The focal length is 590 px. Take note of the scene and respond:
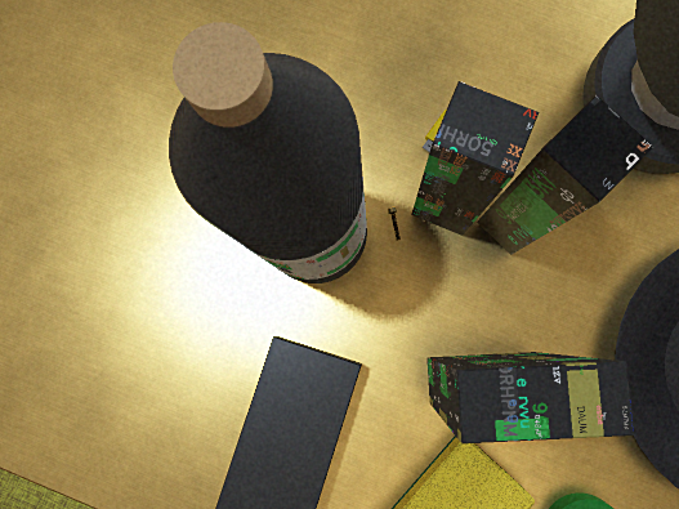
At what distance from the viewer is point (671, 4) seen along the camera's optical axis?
0.361 meters

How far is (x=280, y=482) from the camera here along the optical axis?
44.7cm

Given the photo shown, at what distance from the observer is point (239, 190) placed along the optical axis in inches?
9.46

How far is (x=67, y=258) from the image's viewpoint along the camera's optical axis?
0.511m

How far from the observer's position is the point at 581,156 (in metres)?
0.296

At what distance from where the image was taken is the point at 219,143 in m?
0.221

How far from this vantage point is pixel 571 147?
0.297 meters

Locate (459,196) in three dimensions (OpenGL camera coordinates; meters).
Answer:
(0.079, 0.038, -0.386)

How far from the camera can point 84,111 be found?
20.82 inches

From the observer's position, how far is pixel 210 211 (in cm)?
26.0
